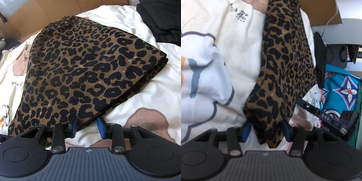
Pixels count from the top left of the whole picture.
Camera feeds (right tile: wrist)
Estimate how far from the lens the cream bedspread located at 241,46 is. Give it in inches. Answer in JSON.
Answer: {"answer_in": 5.5}
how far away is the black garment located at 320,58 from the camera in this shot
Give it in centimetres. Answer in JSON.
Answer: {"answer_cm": 49.9}
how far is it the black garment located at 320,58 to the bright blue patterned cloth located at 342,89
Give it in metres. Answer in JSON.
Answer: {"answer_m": 0.291}
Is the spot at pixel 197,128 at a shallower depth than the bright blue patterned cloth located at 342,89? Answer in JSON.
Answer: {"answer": true}
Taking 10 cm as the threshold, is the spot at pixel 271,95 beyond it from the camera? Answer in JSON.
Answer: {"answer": true}
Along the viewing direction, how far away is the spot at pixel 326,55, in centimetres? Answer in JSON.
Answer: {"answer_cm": 66.5}
